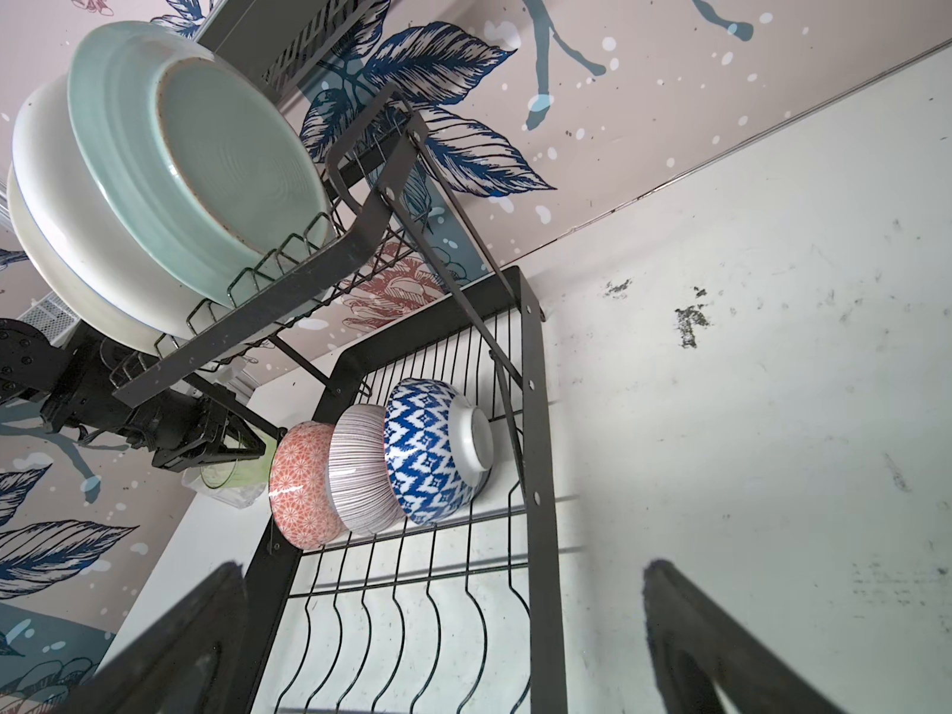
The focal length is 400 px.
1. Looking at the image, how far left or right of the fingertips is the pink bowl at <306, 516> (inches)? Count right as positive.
-4.7
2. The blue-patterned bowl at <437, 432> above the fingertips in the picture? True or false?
True.
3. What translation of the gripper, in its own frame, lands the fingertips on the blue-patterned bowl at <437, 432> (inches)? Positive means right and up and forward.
[-0.1, -3.8, 7.0]
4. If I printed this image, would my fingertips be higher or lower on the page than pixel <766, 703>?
Higher.
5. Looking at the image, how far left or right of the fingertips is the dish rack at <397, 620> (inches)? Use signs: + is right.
-1.4
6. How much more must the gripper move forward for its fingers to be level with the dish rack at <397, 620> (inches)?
5.2
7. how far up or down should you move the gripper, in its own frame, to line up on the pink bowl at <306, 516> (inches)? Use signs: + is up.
-7.7
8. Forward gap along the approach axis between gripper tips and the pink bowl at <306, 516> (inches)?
7.7
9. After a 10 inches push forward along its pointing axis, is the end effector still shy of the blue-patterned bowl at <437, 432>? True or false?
False.
